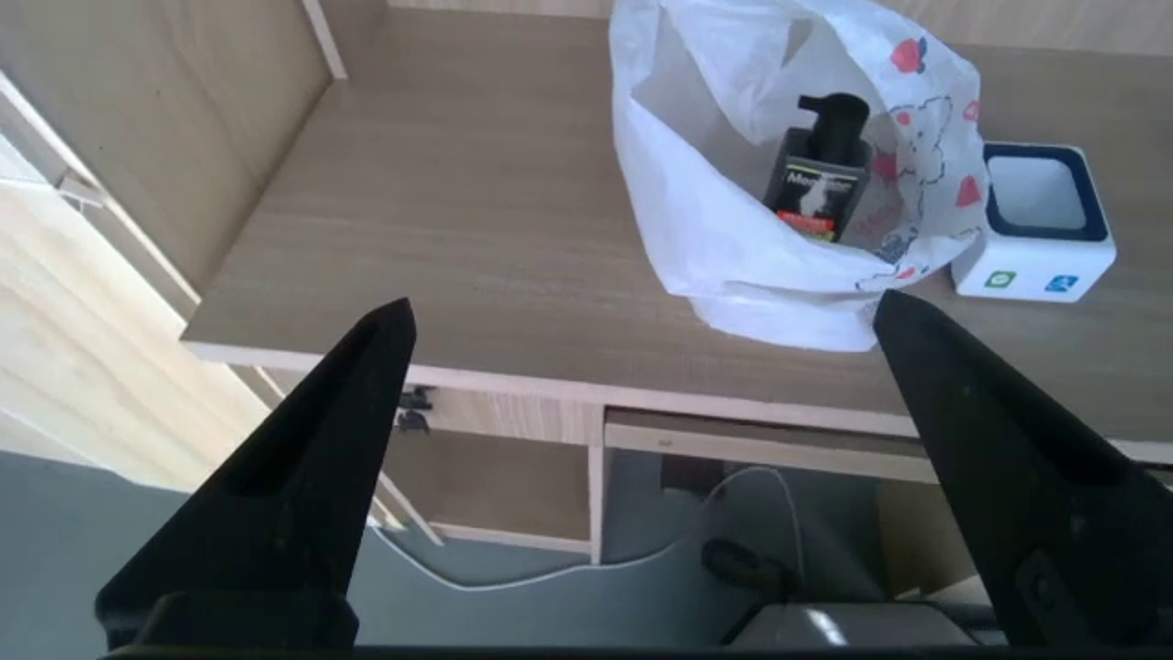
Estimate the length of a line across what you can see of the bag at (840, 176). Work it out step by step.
Actual span: about 25.7 cm
Endpoints: (624, 176), (988, 176)
Span in pixels = 988 - 624 = 364 px
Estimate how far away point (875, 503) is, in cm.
109.9
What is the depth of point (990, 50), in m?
0.663
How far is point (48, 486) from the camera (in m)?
1.172
